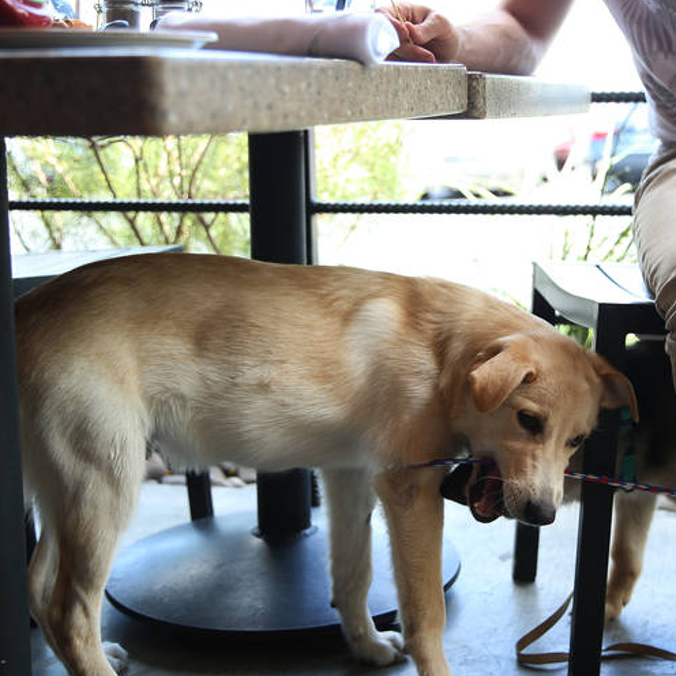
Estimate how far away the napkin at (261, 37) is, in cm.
110.2
